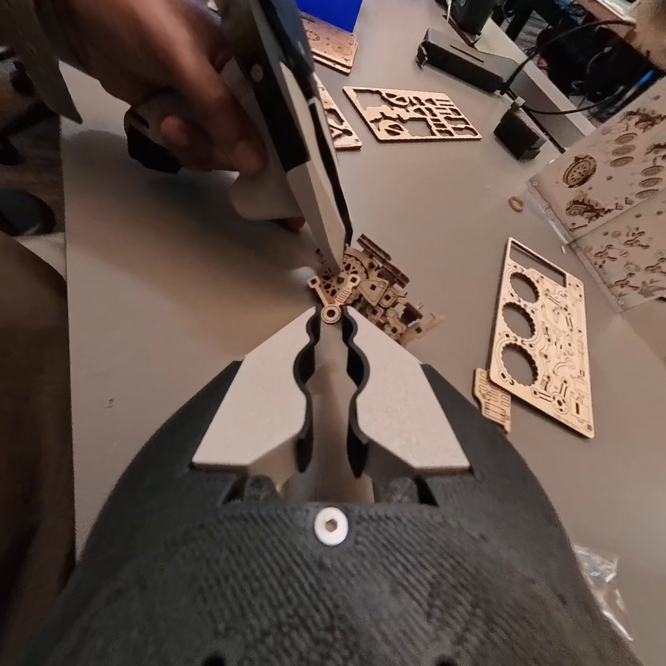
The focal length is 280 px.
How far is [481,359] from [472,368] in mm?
12

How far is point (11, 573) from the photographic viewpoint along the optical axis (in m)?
0.106

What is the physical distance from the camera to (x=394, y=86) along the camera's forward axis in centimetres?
35.5

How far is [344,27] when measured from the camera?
369mm

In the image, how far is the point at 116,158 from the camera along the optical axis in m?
0.195

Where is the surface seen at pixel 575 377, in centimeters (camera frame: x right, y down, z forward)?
(19.2, 3.5, 22.1)

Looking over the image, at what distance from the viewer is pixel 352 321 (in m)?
0.119

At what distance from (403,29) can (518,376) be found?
57.3 centimetres

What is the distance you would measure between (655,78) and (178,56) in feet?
6.411

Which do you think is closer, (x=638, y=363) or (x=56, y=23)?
(x=56, y=23)

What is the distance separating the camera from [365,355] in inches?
3.85

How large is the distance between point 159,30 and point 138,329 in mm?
140

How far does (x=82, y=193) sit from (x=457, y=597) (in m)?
0.256

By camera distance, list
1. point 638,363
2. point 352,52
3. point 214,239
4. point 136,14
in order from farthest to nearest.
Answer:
point 352,52, point 638,363, point 214,239, point 136,14

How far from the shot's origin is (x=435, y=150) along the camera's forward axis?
317mm

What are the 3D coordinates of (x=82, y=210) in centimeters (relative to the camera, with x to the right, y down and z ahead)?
(-15.4, -7.5, 17.2)

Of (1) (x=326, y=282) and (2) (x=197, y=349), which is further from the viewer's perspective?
(1) (x=326, y=282)

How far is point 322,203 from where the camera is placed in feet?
0.492

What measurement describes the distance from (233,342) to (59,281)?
0.106 m

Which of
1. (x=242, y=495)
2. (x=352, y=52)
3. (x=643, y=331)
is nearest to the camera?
(x=242, y=495)

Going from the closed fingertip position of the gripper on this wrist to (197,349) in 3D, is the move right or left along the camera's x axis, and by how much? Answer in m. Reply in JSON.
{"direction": "left", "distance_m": 0.076}

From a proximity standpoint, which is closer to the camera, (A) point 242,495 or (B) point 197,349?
(A) point 242,495

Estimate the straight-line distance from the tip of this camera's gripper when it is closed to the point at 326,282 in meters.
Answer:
0.035

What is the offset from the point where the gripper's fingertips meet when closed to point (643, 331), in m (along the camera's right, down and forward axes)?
(0.311, 0.013, 0.126)

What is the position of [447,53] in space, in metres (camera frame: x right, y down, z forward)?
(0.165, -0.404, 0.404)

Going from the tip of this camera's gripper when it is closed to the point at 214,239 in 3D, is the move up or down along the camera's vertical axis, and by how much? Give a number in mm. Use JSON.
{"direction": "up", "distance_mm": 49}

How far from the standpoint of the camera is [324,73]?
0.321m
